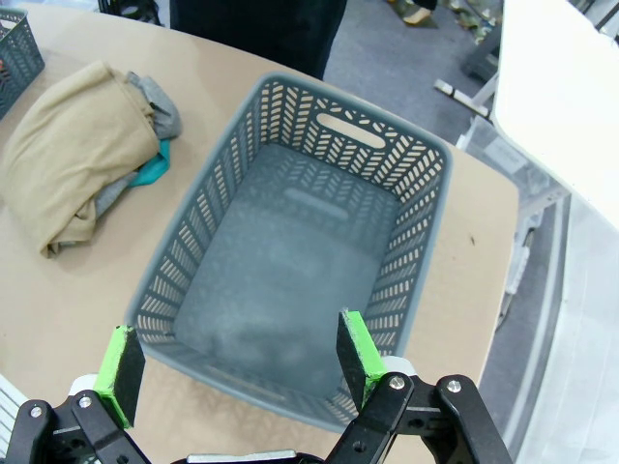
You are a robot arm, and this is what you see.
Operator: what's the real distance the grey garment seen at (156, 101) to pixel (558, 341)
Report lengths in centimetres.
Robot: It's about 171.4 cm.
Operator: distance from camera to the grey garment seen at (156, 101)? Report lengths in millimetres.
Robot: It's about 386 mm away.
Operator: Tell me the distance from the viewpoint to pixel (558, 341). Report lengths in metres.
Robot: The depth is 1.270 m.
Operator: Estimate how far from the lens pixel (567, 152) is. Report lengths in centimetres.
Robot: About 56.9 cm.
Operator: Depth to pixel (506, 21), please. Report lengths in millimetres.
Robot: Roughly 697 mm from the viewpoint.
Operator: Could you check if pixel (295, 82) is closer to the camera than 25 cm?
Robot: No
